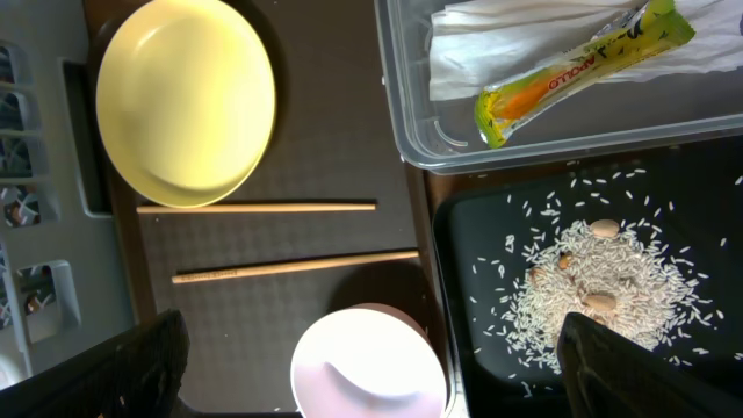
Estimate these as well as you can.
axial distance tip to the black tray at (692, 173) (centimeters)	17.7
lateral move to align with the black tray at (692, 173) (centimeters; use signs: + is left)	-22.5
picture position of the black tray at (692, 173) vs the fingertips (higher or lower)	higher
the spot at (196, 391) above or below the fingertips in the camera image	below
